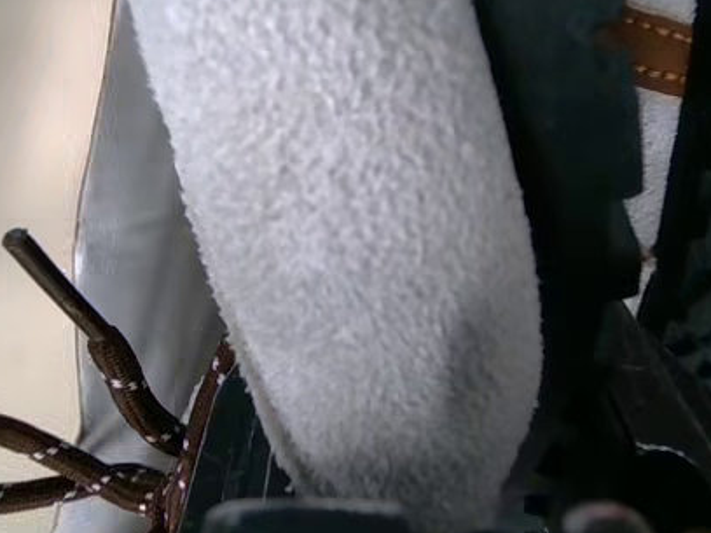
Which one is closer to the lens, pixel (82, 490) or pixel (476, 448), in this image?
pixel (476, 448)
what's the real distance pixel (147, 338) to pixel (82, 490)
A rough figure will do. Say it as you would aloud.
four centimetres
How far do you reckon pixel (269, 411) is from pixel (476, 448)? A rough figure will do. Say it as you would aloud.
two centimetres
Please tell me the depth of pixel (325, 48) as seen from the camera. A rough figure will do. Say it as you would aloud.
five centimetres
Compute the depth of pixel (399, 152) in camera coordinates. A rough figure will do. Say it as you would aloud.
six centimetres
